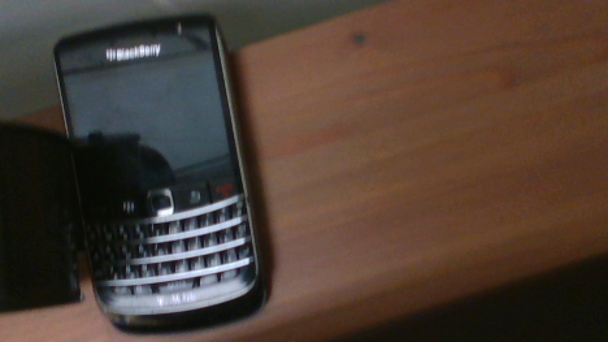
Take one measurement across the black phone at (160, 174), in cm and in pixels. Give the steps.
Real span ≈ 10.9 cm
Edge pixels: (134, 24), (187, 325)
Span in the image = √((187 − 134)² + (325 − 24)²) = 306 px
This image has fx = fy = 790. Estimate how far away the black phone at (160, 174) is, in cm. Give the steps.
Distance from the camera = focal length × real span / span in the image = 790 × 10.9 / 306 = 28.1 cm
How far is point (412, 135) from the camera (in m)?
0.286
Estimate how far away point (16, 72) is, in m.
0.357
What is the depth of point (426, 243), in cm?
28.6
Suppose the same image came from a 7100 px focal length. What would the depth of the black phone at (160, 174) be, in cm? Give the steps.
Distance from the camera = focal length × real span / span in the image = 7100 × 10.9 / 306 = 252.9 cm
